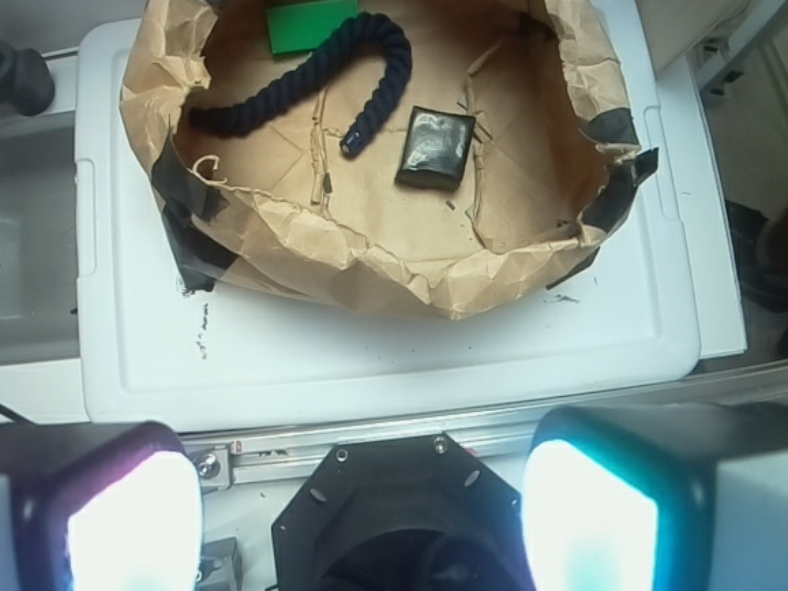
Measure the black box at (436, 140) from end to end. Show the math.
Actual span: about 5.0 cm
Edges: (426, 189), (443, 112)
Span in pixels = sqrt((443 - 426)^2 + (189 - 112)^2) = 79 px
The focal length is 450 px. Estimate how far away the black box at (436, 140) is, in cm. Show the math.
Distance from the camera = focal length * actual span / span in pixels = 450 * 5.0 / 79 = 28.5 cm
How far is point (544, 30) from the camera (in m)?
0.287
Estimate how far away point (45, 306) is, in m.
0.308
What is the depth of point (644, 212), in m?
0.296
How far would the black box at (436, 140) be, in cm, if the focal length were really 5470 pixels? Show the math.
Distance from the camera = focal length * actual span / span in pixels = 5470 * 5.0 / 79 = 346.2 cm
